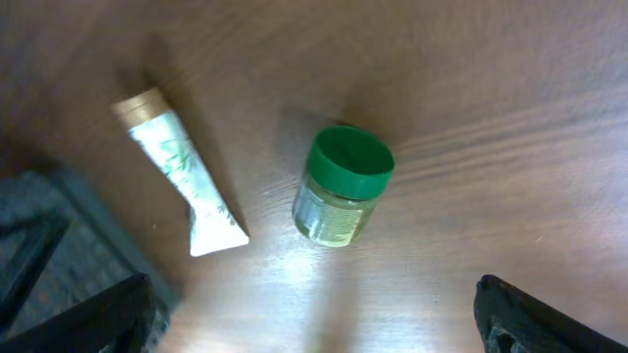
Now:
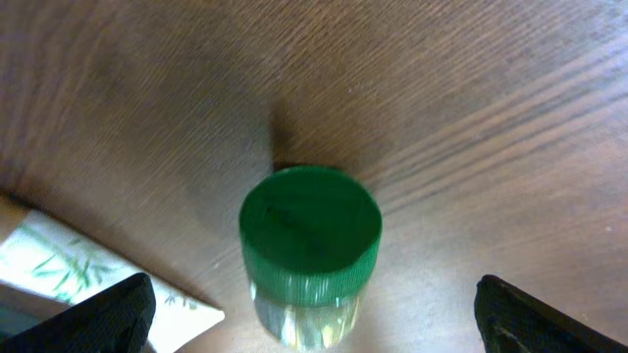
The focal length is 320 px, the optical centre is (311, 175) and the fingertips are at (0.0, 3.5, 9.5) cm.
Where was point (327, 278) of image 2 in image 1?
[363, 177]
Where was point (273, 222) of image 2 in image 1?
[333, 145]
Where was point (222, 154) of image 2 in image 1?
[314, 107]
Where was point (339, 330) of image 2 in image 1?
[349, 234]
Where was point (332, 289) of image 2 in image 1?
[364, 186]
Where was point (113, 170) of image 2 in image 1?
[240, 98]
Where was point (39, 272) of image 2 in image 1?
[164, 145]
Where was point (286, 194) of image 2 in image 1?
[344, 137]
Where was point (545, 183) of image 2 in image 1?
[503, 189]
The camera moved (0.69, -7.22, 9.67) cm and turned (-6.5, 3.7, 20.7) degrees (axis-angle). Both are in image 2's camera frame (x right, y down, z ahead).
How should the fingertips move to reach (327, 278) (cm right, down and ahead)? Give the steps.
Same point in image 1: (363, 177)
Lens distortion: small
Corrected for the turn = (363, 177) rotated by (6.5, -3.7, -20.7) degrees = (334, 127)
Parallax in y = 127 − 278 = -151 px
Pixels from centre = 127 − 175 = -48 px
Depth = (focal length × move down − pixels from centre × move ahead) ÷ parallax = (320 × (-7.22) − (-48) × 9.67) ÷ (-151) = (-2310.4 − (-464.16)) ÷ (-151) = -1846.24 ÷ (-151) = 12.2 cm
Right of the camera = (x − centre x) × depth ÷ focal length = (327 − 311) × 12.2 ÷ 320 = 0.6 cm
Down from the camera = (y − centre y) × depth ÷ focal length = (278 − 175) × 12.2 ÷ 320 = 3.9 cm
Offset = (right, down, depth) − fingertips = (0.6, 3.9, 12.2) − (0.0, 3.5, 9.5) = (0.6, 0.4, 2.7) cm
Between the fingers? no
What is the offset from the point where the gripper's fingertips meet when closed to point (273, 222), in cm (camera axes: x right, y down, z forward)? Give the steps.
Same point in image 1: (333, 145)
Lens distortion: small
Corrected for the turn = (333, 145) rotated by (6.5, -3.7, -20.7) degrees = (294, 106)
Parallax in y = 106 − 222 = -116 px
Pixels from centre = 106 − 175 = -69 px
Depth = (focal length × move down − pixels from centre × move ahead) ÷ parallax = (320 × (-7.22) − (-69) × 9.67) ÷ (-116) = (-2310.4 − (-667.23)) ÷ (-116) = -1643.17 ÷ (-116) = 14.2 cm
Right of the camera = (x − centre x) × depth ÷ focal length = (273 − 311) × 14.2 ÷ 320 = -1.7 cm
Down from the camera = (y − centre y) × depth ÷ focal length = (222 − 175) × 14.2 ÷ 320 = 2.1 cm
Offset = (right, down, depth) − fingertips = (-1.7, 2.1, 14.2) − (0.0, 3.5, 9.5) = (-1.7, -1.4, 4.7) cm
Between the fingers? no
